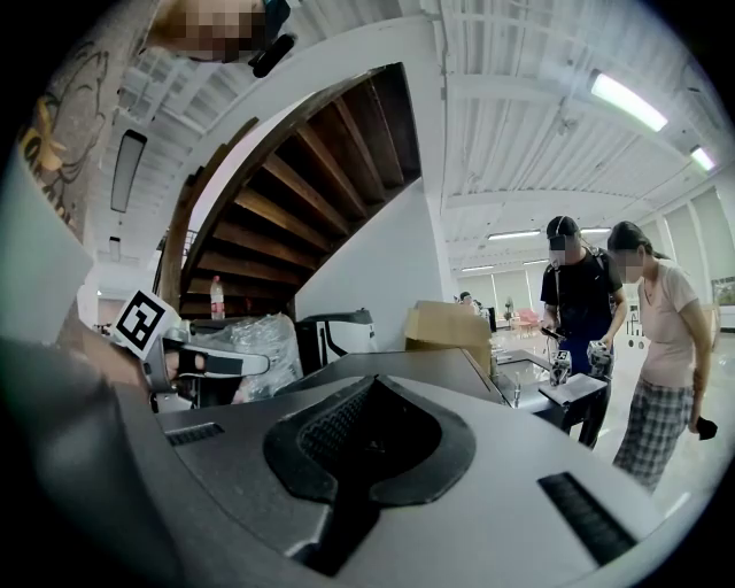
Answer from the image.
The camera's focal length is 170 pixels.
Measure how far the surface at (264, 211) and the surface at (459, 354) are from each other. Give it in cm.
144.2 centimeters
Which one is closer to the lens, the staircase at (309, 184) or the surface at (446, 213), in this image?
The staircase at (309, 184)
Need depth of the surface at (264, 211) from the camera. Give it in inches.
40.4 inches
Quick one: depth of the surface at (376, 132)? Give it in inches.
41.2 inches
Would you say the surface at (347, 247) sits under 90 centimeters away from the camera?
No
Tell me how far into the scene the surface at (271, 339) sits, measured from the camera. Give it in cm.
76.3 centimeters
